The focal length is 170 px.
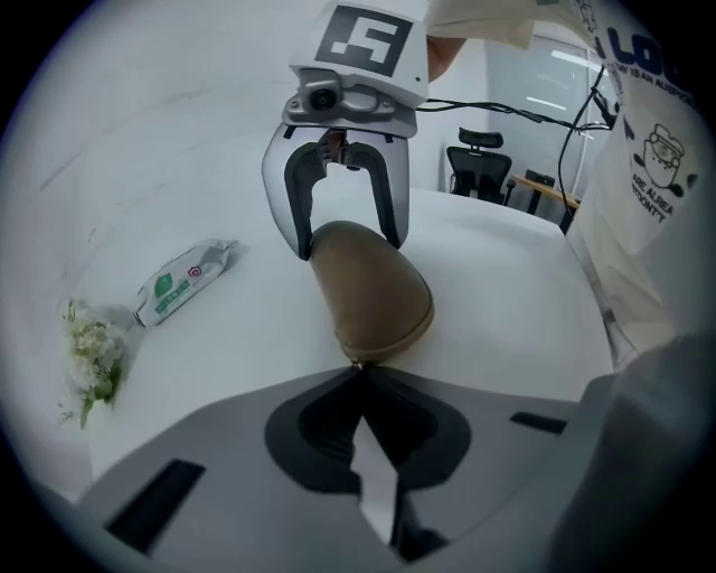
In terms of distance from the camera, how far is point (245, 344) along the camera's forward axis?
13.5cm

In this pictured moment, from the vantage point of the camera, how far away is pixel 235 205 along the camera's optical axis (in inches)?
10.94

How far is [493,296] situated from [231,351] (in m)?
0.254

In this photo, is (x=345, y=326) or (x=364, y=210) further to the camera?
(x=364, y=210)

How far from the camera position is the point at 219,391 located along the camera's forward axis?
0.103 m

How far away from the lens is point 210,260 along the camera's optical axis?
8.10 inches

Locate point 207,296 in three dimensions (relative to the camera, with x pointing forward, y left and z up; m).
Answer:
(0.196, 0.220, -0.013)

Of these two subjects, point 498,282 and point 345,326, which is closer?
point 345,326

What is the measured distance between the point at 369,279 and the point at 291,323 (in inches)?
3.41

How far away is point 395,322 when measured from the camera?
0.342ft

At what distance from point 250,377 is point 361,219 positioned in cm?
29.0

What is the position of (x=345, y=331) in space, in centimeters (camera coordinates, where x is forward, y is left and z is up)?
(10.5, 0.9, -2.8)

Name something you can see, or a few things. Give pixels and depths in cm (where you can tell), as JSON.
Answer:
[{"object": "white table", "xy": [503, 292], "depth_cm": 13.7}, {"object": "black office chair", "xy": [481, 171], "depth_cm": 103.9}, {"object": "green label", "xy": [184, 284]}]

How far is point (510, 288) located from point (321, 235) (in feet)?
0.634

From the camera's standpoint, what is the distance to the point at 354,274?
0.375ft

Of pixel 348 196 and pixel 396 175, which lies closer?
pixel 396 175

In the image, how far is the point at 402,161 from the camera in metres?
0.108

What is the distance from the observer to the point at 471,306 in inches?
5.24
